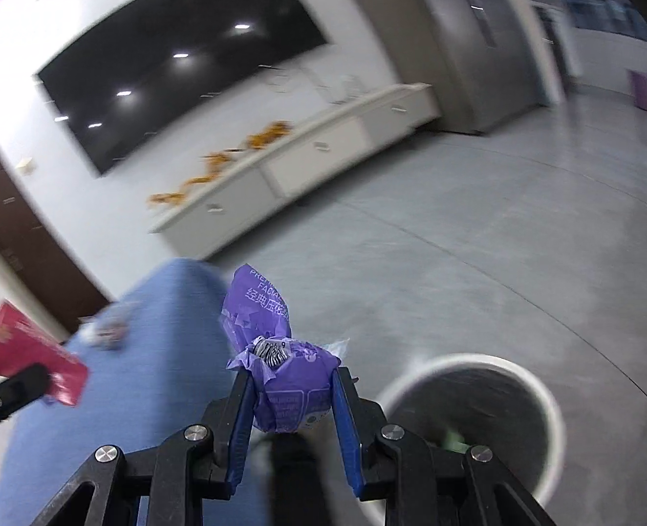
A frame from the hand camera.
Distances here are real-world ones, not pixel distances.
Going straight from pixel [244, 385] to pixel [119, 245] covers 1.8 m.
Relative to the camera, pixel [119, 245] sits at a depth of 1.5 m.
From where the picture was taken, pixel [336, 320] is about 0.9 m away.
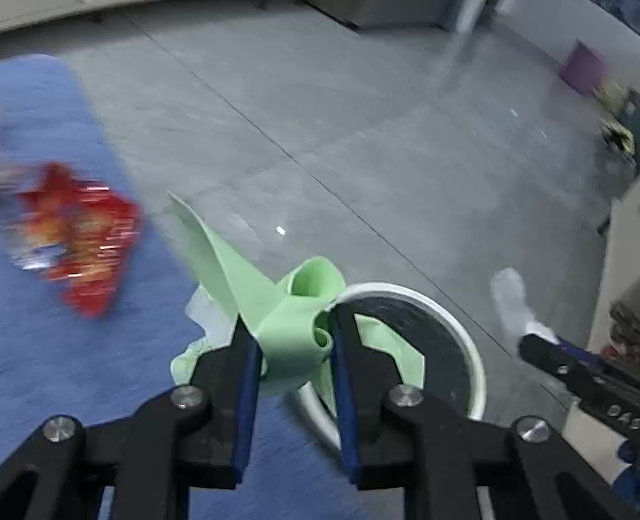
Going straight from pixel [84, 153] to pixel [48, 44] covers 1.3 m.
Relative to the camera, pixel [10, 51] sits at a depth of 1.0 m.
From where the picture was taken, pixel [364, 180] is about 1.1 m away.
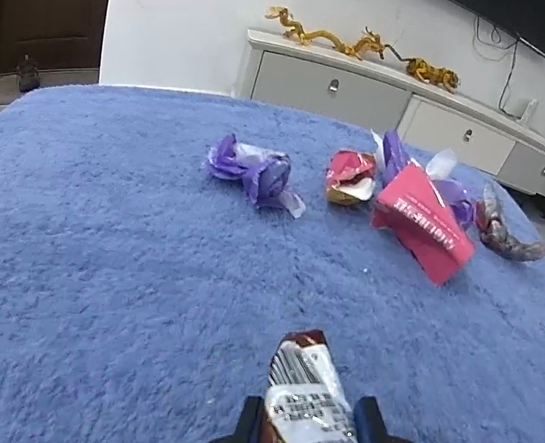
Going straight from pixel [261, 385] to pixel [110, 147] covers 0.2 m.
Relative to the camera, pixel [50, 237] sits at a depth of 0.2 m.
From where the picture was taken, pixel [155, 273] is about 0.2 m away.
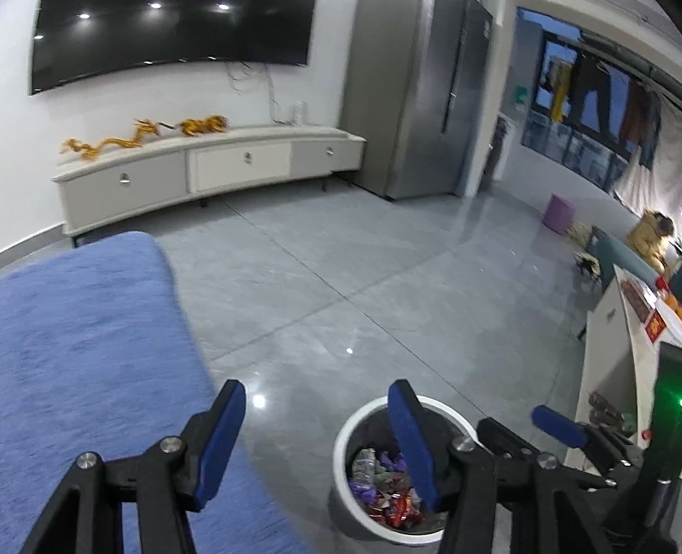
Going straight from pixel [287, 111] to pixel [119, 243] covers 1.8 m.
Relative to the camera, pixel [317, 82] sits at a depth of 1.8 m.
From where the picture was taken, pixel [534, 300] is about 1.4 m away.
